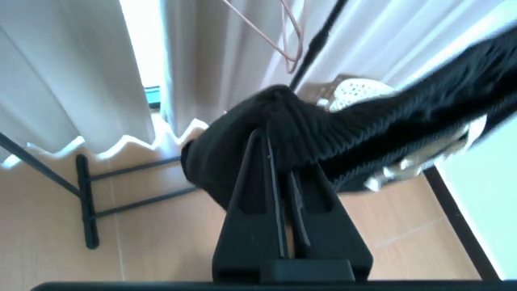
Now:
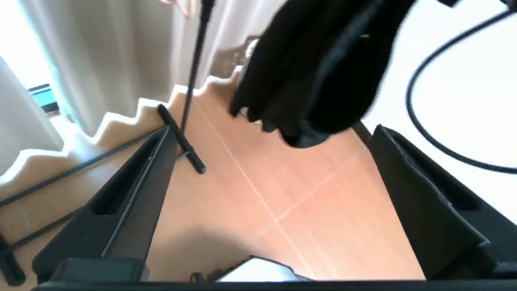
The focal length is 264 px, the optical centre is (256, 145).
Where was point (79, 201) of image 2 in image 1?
[154, 192]
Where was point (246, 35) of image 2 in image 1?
[337, 73]
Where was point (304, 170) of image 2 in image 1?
[367, 221]
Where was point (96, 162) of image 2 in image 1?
[175, 161]
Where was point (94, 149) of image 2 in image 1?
[177, 150]
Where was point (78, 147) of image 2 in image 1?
[165, 144]
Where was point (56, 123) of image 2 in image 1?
[155, 119]
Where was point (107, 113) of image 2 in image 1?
[194, 120]
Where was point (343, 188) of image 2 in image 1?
[408, 255]
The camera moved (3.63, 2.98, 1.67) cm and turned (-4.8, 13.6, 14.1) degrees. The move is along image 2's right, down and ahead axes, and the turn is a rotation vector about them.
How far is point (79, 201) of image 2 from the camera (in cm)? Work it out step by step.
Same point in image 1: (154, 192)
Lens distortion: small
With the camera's turn undone = (154, 192) rotated by (4.8, -13.6, -14.1) degrees = (91, 208)
Shift in x = 91 - 79 = 12 px
Pixels from centre = 91 - 256 = -165 px
Depth = (focal length · move right - pixels from centre · move ahead) / shift = (264 · 3.63 - (-165) · 1.67) / 12 = (958.32 - (-275.55)) / 12 = 1233.87 / 12 = 102.8 cm
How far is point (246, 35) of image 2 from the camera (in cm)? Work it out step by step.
Same point in image 1: (337, 73)
Lens distortion: small
With the camera's turn undone = (337, 73) rotated by (4.8, -13.6, -14.1) degrees = (252, 42)
Shift in y = 42 - 35 = 7 px, too small to triangulate
Estimated depth ≈ 124.3 cm
